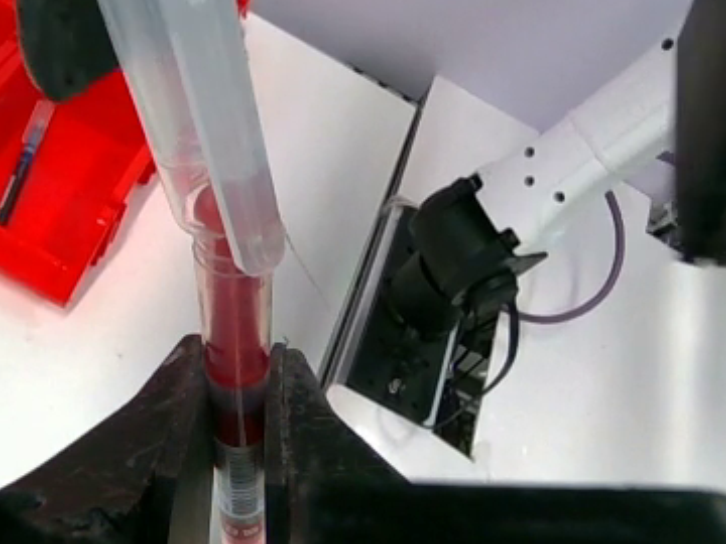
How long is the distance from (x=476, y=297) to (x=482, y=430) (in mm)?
136

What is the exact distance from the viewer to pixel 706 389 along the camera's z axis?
0.797 m

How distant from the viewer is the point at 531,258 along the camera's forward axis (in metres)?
0.563

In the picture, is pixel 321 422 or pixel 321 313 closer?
pixel 321 422

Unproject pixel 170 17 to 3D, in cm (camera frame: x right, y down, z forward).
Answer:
(-1.8, -2.4, 7.4)

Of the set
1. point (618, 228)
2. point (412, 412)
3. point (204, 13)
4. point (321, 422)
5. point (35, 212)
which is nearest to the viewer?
point (204, 13)

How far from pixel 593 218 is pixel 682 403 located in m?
0.204

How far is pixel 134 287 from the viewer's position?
1.874 feet

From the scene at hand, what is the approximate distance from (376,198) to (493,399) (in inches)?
8.12

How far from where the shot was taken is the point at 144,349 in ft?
1.805

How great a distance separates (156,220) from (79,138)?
93 mm

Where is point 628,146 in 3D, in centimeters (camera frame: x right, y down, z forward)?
(15.9, -7.6, 49.9)

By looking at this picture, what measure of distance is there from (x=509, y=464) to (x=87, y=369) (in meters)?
0.339

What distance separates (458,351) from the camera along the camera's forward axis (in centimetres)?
67.0

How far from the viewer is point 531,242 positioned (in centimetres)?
53.9

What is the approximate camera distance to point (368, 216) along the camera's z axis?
715mm

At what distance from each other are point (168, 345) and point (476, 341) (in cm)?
26.3

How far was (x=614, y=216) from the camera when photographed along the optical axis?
0.860 m

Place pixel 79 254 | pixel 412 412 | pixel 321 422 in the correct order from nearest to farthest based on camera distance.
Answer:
pixel 321 422 < pixel 79 254 < pixel 412 412

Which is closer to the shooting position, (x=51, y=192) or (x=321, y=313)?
(x=51, y=192)

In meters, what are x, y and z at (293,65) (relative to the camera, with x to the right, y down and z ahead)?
(-0.069, -0.202, 0.774)

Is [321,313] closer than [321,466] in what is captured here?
No

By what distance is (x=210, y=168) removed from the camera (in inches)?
3.39
